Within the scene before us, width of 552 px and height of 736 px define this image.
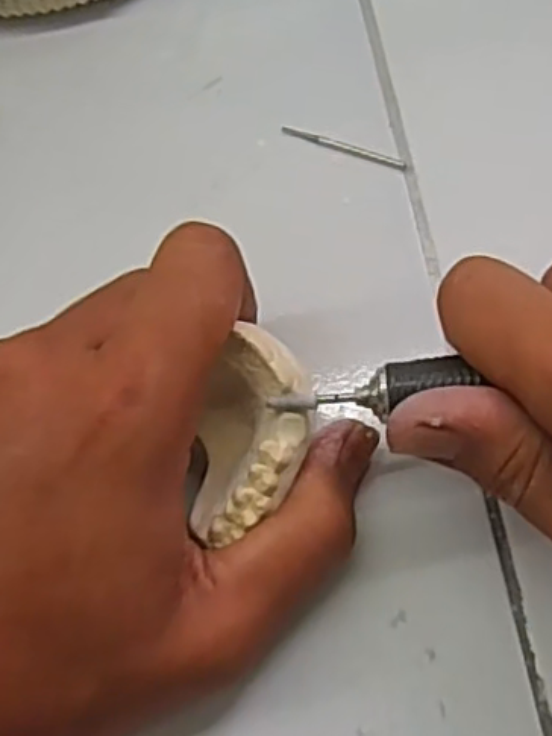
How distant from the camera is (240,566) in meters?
0.224

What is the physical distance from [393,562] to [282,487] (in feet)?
0.129

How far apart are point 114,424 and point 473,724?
0.388ft

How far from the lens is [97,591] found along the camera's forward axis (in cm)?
20.7

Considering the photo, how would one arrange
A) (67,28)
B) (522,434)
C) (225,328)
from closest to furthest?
(522,434)
(225,328)
(67,28)

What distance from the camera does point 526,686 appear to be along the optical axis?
231 mm

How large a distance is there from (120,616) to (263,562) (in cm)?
3.5

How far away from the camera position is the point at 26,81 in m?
0.342

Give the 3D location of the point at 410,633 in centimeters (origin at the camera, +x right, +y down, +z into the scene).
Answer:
(3.6, 6.9, 24.0)

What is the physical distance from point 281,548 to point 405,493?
0.044m

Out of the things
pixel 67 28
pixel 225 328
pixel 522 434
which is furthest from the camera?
pixel 67 28

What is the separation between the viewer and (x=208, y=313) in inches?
8.72

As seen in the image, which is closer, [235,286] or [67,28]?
[235,286]

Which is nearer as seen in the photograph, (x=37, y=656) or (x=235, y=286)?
(x=37, y=656)

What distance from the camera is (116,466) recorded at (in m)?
0.206

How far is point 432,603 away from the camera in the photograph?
24.1 centimetres

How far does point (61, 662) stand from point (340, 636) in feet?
0.238

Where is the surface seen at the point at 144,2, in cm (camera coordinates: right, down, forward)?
(-4.7, -13.2, 31.9)

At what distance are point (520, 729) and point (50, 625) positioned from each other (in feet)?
0.384

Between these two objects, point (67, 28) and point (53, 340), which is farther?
point (67, 28)

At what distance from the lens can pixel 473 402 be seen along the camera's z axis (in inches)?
7.92

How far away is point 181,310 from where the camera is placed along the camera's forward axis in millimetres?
218

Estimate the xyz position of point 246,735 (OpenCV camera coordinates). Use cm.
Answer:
(-0.6, 9.3, 24.0)
